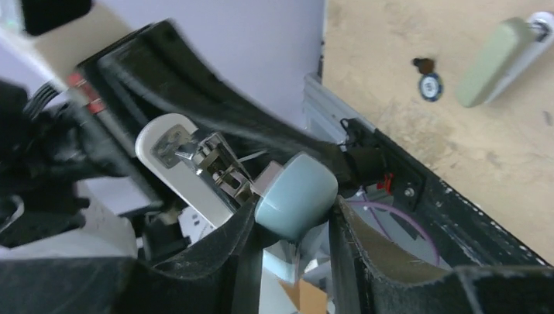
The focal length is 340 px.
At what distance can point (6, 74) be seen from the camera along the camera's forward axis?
552 mm

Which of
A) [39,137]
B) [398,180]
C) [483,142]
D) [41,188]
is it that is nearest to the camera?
[39,137]

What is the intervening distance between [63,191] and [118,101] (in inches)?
5.24

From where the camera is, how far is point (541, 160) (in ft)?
1.04

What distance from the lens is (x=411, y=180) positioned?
1.625 ft

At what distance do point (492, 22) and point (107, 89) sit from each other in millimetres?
362

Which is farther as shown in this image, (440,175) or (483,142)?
(440,175)

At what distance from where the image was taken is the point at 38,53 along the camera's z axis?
0.15m

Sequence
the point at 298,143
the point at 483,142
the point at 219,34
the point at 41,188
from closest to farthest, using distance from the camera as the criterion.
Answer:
the point at 298,143 → the point at 41,188 → the point at 483,142 → the point at 219,34

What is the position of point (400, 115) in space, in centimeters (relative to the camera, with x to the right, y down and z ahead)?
(18.7, -6.4, 50.0)

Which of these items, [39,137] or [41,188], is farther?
[41,188]

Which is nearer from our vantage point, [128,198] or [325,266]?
[128,198]

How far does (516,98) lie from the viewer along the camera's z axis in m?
0.33

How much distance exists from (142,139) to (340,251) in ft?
0.37

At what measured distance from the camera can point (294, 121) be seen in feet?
2.69

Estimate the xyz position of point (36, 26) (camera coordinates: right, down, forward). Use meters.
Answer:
(-0.104, -0.057, 0.153)

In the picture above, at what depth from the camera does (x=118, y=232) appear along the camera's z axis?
0.41 m

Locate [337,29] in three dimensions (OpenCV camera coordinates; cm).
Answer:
(11.0, -23.1, 60.4)

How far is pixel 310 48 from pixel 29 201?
0.60 meters

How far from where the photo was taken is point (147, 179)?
0.19 metres

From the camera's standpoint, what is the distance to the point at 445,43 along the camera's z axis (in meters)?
0.39

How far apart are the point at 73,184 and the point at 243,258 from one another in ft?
0.80

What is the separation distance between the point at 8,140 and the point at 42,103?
2.7 centimetres
